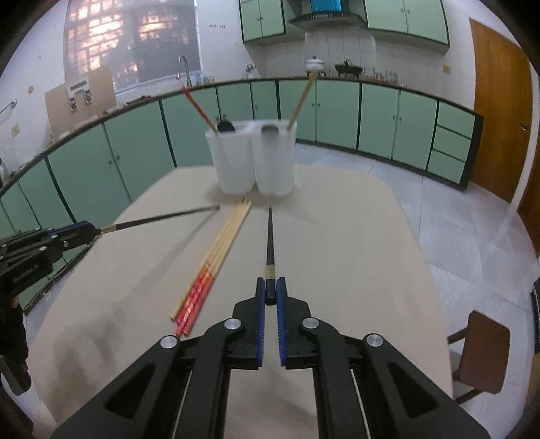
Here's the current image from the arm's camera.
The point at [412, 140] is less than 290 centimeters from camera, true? yep
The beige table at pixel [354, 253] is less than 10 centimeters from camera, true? nope
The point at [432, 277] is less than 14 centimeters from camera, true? nope
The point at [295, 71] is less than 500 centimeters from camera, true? yep
